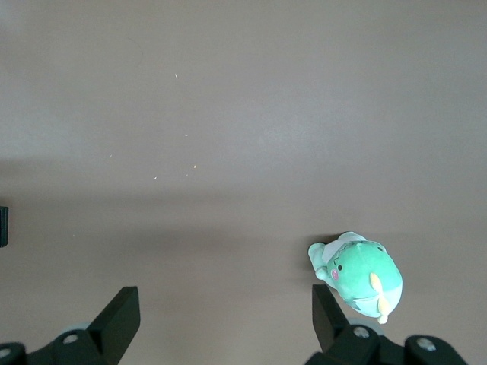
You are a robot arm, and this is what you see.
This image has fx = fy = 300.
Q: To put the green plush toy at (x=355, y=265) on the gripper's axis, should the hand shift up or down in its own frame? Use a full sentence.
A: In the gripper's frame, the vertical direction toward the green plush toy at (x=355, y=265) is down.
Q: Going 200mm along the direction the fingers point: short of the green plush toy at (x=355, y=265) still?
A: Yes
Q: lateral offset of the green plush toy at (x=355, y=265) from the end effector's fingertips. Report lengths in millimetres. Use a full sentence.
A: The lateral offset of the green plush toy at (x=355, y=265) from the gripper fingertips is 174mm to the right.
